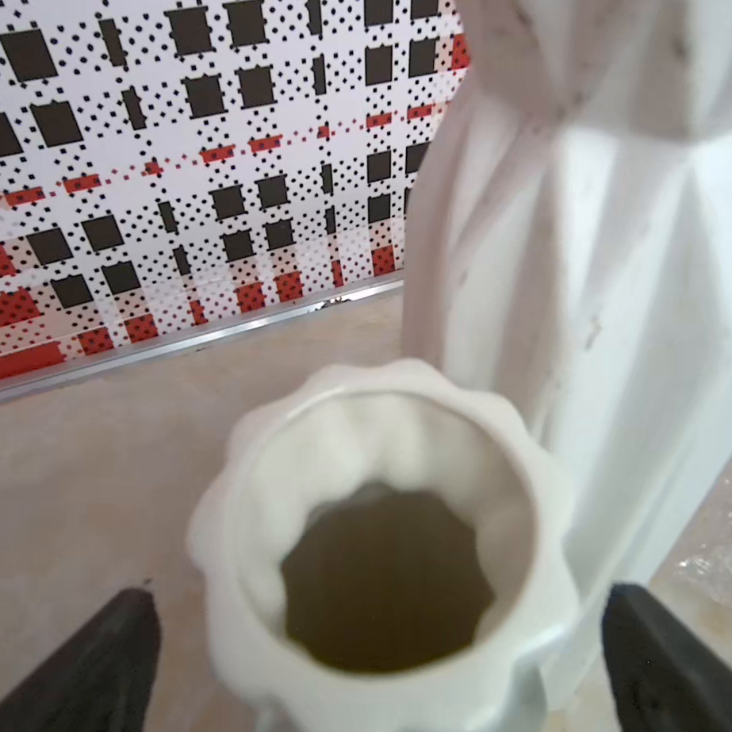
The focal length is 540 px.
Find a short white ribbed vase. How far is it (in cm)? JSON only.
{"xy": [440, 725], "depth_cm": 5.7}
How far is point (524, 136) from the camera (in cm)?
7.8
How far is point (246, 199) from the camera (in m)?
0.36
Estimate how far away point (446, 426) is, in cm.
8.6
